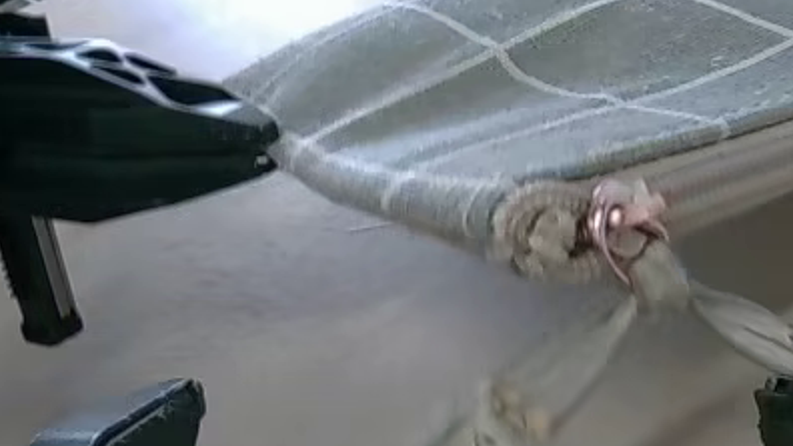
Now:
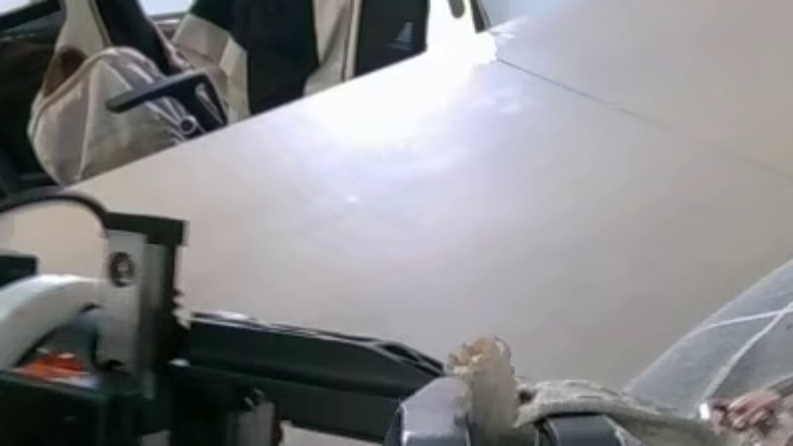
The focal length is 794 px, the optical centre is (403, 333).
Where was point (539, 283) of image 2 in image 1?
hidden
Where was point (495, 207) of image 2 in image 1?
[362, 5]
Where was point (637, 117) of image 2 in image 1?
out of view
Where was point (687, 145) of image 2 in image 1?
out of view
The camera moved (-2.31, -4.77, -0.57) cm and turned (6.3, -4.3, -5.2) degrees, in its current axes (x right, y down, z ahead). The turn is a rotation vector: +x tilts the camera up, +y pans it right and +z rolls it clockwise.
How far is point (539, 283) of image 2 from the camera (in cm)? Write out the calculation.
In image 1: hidden, so can't triangulate
Estimated depth ≈ 30.0 cm
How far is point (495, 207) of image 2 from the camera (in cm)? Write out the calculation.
In image 1: (362, 5)
Lens distortion: small
Without the rotation = (362, 5) rotated by (-6.3, 4.3, 5.2) degrees = (447, 103)
Parallax in y = 103 - 207 = -104 px
Pixels from centre = 103 - 333 = -230 px
Depth = (focal length · move down - pixels from centre · move ahead) / parallax = (794 · (-4.77) - (-230) · (-0.57)) / (-104) = (-3787.38 - 131.1) / (-104) = -3918.48 / (-104) = 37.7 cm
